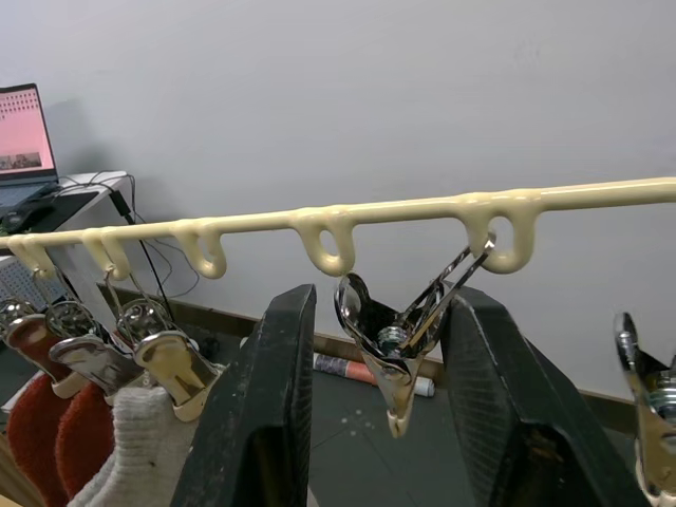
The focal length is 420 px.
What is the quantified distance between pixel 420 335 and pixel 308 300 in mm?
26

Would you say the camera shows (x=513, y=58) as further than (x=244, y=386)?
Yes

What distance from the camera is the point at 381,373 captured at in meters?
0.097

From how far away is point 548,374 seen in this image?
6.7 cm

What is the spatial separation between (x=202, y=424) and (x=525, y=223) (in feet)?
0.254

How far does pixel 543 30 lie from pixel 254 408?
67.8 cm

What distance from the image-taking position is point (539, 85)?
2.011 feet

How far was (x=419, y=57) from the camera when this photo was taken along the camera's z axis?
0.656 meters

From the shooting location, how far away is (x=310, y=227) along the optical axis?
0.105m

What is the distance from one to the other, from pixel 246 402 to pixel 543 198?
7.3 cm

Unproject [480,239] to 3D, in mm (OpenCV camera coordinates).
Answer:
(34, -3, 100)

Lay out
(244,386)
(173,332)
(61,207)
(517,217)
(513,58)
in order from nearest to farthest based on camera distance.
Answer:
(244,386) < (517,217) < (173,332) < (513,58) < (61,207)

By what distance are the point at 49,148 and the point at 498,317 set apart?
1134 millimetres

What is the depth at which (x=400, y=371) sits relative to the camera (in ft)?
0.311

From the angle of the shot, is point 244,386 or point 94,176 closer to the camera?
point 244,386

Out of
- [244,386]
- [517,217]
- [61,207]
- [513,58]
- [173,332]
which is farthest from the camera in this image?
[61,207]

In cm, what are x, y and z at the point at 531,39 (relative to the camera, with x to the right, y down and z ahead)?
(27.7, -30.2, 58.3)

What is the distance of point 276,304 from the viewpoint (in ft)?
0.290

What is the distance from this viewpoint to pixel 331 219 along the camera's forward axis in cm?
10.4

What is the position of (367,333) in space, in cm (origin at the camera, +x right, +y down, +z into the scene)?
(0.7, 1.9, 9.6)

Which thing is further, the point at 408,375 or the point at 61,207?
the point at 61,207

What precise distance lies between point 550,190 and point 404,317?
4.3cm

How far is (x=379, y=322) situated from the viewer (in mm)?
98
